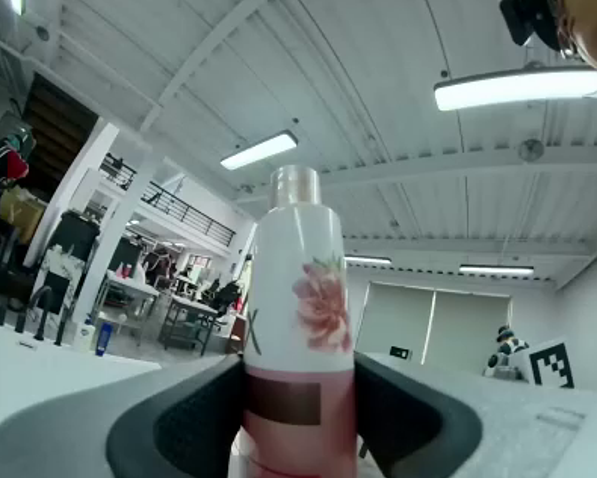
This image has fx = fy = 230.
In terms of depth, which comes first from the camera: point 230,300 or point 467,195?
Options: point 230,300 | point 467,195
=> point 467,195
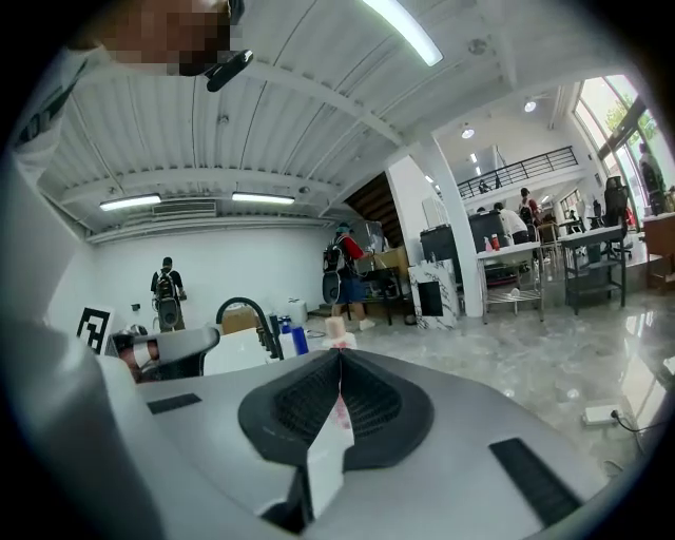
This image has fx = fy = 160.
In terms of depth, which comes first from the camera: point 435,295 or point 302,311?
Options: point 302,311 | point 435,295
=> point 435,295
